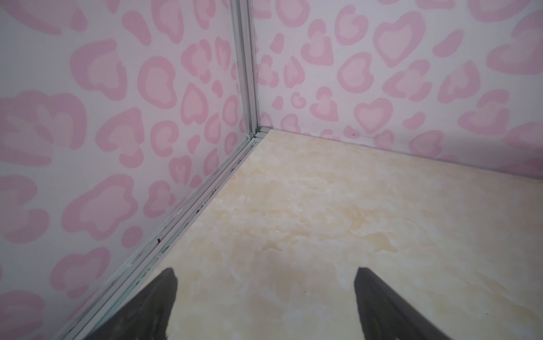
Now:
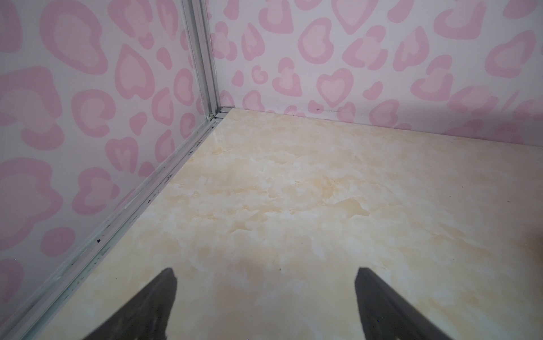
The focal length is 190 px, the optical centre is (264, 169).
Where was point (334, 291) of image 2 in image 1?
[355, 321]
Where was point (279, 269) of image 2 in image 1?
[305, 291]
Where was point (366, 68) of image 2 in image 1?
[406, 99]
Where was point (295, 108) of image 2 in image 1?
[331, 132]
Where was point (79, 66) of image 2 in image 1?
[158, 103]
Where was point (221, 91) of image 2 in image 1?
[261, 112]
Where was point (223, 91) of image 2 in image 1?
[263, 113]
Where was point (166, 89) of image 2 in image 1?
[217, 114]
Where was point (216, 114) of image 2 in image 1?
[256, 133]
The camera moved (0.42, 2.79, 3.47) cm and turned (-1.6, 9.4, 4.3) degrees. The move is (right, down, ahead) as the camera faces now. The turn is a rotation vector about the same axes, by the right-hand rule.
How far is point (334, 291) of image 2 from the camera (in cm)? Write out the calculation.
In image 1: (355, 321)
Lens distortion: small, but non-square pixels can throw off triangulation
Depth ≈ 18.1 cm
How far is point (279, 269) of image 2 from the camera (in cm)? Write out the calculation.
In image 1: (305, 291)
Lens distortion: small, but non-square pixels can throw off triangulation
Depth ≈ 19.6 cm
